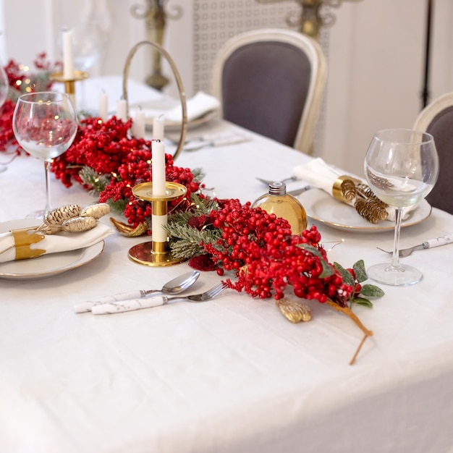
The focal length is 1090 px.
Question: Determine the physical width of the wine glass at pixel (x=400, y=187).
Answer: 0.3 feet

Question: Give an estimate of the overall length of the white plate at pixel (x=349, y=213).
Answer: 0.7 feet

Question: How long is the wine glass at pixel (x=400, y=187) in actual size?
Answer: 0.7 feet

Question: How far back from the lens is the wine glass at pixel (x=400, y=187)?
Answer: 4.8 feet

